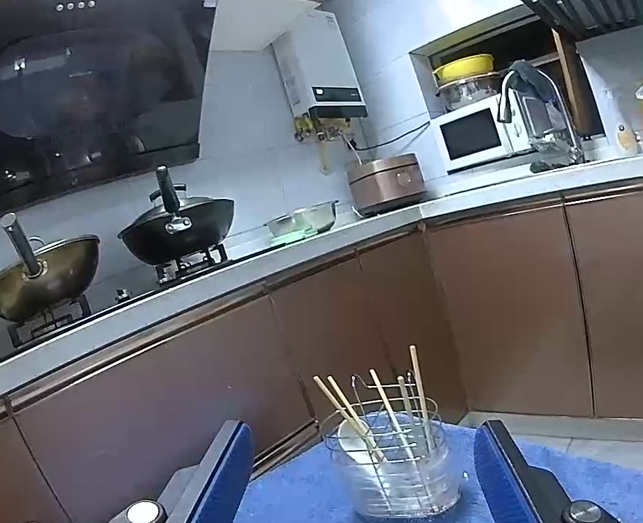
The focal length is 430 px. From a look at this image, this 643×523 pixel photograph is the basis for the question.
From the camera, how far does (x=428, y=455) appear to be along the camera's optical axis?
42.6cm

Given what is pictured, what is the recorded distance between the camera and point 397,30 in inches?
68.53

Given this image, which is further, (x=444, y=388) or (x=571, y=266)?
(x=444, y=388)

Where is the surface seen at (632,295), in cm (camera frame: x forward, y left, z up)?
(86.4, -77.6, -6.2)

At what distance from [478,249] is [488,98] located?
2.379 ft

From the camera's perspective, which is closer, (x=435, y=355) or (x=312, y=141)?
(x=435, y=355)

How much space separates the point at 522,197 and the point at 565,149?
459 mm

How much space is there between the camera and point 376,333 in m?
1.09

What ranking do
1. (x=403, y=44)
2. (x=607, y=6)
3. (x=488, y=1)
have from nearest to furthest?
(x=607, y=6), (x=488, y=1), (x=403, y=44)

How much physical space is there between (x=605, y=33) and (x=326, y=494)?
5.373 ft

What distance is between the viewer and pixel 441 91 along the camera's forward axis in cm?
173.5

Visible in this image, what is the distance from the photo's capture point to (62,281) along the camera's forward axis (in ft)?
2.60

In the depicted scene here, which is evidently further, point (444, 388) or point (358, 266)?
point (444, 388)

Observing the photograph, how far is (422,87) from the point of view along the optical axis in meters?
1.76

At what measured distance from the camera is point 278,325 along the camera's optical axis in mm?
900

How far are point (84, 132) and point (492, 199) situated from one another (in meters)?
1.15

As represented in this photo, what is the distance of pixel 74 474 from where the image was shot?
22.35 inches

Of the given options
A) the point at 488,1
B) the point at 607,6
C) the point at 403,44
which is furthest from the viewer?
the point at 403,44

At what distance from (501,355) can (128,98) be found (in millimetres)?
1351

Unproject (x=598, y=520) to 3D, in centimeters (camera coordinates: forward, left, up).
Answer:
(5.9, -5.4, -4.9)

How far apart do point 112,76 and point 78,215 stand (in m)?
0.43

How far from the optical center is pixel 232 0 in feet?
3.92

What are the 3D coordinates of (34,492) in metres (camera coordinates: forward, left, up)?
(0.511, 0.492, -0.352)
